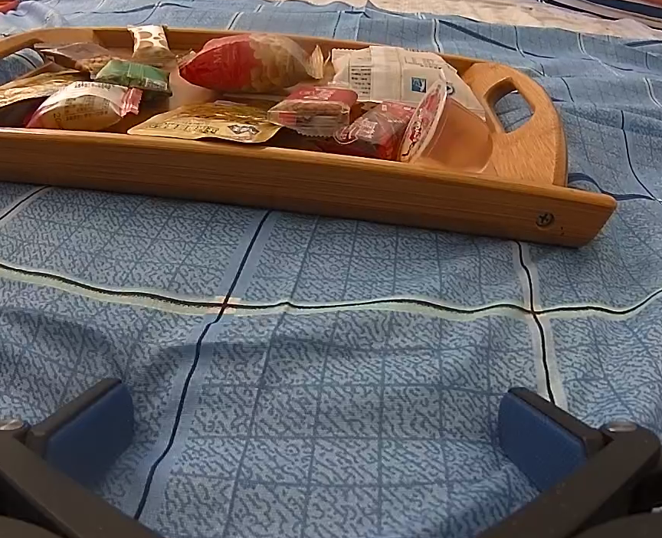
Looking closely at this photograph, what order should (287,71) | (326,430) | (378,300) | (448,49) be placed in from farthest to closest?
1. (448,49)
2. (287,71)
3. (378,300)
4. (326,430)

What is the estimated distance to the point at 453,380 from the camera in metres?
0.160

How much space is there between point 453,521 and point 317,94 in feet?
0.734

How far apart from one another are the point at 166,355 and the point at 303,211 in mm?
98

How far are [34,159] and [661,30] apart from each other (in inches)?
54.89

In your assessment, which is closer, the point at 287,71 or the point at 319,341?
the point at 319,341

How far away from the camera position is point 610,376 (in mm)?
165

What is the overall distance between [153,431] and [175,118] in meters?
0.164

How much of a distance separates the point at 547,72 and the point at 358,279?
43.9 centimetres

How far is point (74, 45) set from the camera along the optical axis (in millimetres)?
362

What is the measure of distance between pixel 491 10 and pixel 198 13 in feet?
1.957

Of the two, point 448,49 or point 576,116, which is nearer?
point 576,116

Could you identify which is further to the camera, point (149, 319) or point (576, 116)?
point (576, 116)

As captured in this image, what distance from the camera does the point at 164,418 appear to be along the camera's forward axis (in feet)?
0.469

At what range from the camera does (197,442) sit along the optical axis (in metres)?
0.138

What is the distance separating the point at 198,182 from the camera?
0.234 m

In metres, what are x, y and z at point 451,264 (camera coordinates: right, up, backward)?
(0.045, 0.002, -0.212)

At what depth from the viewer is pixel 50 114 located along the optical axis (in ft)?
0.835

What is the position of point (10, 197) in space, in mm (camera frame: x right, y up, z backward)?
(-145, 32, -229)

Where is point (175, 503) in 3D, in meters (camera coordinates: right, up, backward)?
(-0.036, -0.054, -0.121)

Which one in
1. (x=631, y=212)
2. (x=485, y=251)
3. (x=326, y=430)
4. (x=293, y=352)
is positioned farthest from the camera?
(x=631, y=212)

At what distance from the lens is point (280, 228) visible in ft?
0.737

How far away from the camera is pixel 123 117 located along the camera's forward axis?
0.850ft
